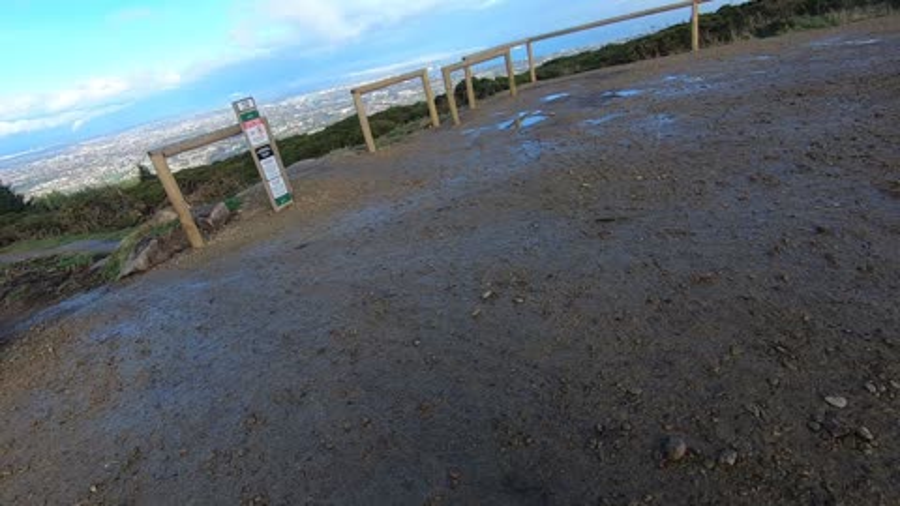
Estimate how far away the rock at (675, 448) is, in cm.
232.0
